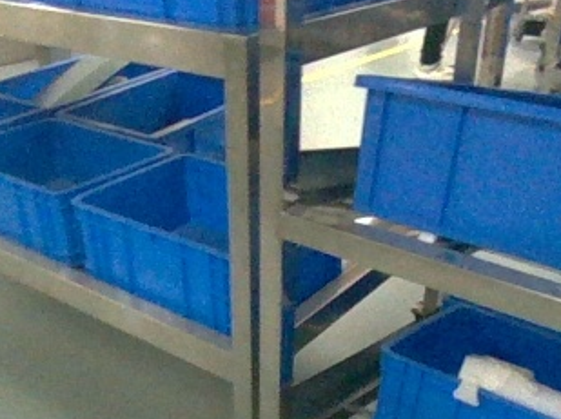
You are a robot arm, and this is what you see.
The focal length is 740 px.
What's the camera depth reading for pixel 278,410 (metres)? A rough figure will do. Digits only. 1.11
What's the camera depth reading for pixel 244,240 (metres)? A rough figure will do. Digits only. 1.06
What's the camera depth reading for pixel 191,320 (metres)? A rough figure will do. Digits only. 1.28
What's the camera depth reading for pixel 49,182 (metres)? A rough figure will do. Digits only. 1.89
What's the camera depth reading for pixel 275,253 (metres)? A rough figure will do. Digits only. 1.00
